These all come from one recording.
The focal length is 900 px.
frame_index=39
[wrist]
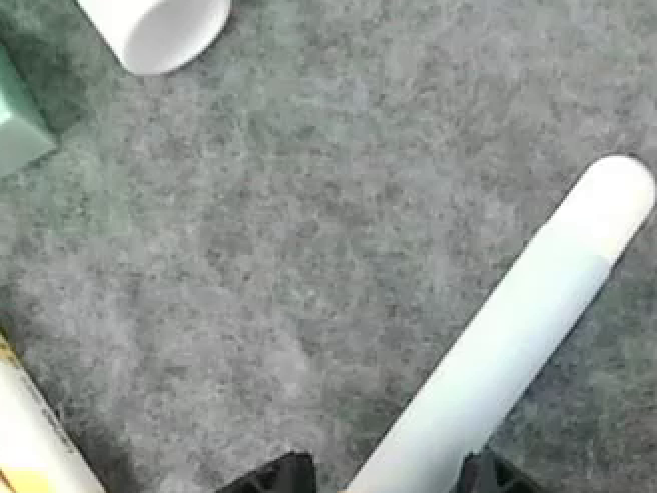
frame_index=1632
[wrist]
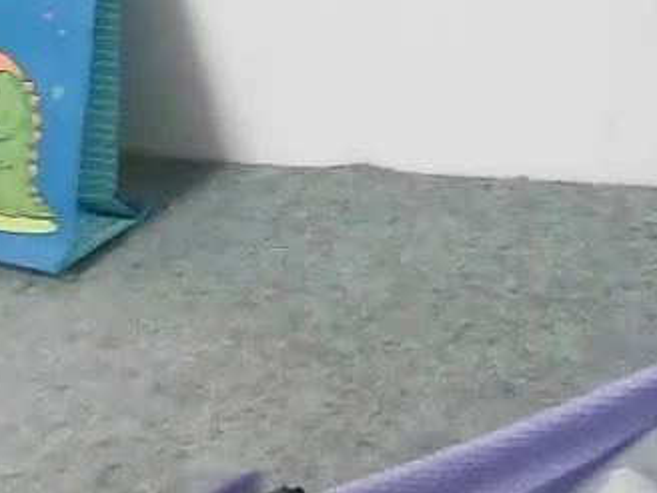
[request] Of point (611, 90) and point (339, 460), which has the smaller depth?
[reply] point (339, 460)
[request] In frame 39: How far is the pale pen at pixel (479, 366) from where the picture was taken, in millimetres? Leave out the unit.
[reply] 133
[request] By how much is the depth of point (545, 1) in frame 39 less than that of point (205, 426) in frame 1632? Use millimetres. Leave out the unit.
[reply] 269
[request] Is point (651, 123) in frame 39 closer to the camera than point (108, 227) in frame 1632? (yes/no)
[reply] yes
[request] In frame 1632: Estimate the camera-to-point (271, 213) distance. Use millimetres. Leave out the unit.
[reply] 576
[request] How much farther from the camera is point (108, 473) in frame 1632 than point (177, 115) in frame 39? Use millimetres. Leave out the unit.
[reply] 253
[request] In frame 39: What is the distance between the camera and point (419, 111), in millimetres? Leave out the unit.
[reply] 152
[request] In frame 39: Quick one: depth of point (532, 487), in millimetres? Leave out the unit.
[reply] 113
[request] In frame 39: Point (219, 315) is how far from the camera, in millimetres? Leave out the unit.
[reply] 148
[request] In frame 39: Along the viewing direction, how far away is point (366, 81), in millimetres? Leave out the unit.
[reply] 154
